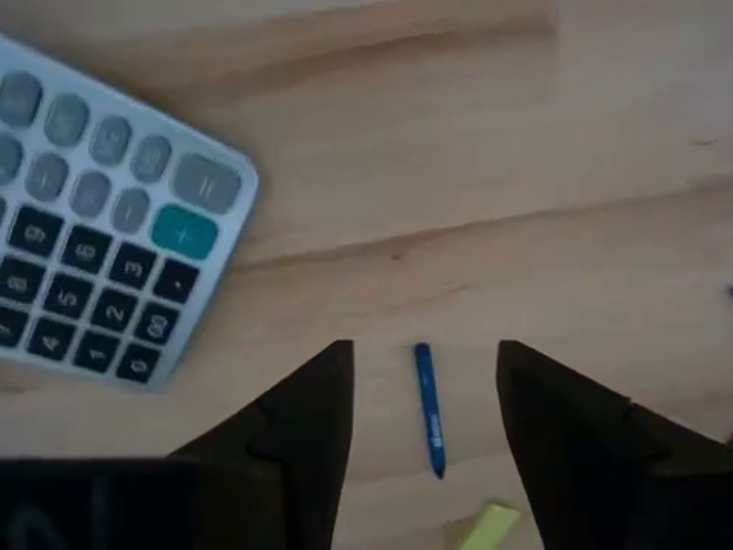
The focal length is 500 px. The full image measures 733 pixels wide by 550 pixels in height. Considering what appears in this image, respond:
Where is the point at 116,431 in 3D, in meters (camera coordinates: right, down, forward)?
(-0.124, 0.078, 0.248)

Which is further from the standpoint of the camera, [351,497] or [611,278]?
[351,497]

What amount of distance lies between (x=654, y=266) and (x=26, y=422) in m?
0.318

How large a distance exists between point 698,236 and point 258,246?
21.6 cm

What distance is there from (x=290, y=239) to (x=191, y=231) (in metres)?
0.042

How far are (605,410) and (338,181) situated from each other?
0.526 ft

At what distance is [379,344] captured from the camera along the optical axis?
0.804ft

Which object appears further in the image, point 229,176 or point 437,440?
point 437,440

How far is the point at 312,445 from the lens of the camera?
69 millimetres

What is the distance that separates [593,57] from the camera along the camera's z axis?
20.2 cm

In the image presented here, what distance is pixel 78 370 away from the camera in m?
0.213

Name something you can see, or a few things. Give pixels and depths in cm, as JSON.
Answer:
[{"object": "blue crayon", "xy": [428, 405], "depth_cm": 25.9}]

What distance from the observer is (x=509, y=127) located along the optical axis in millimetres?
210

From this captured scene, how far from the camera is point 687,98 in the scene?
8.39 inches

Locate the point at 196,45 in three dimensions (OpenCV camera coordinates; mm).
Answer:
(-63, -85, 186)

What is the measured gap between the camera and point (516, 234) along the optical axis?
0.230 meters

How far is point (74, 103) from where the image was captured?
17.0cm

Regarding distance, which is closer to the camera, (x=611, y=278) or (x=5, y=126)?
(x=5, y=126)
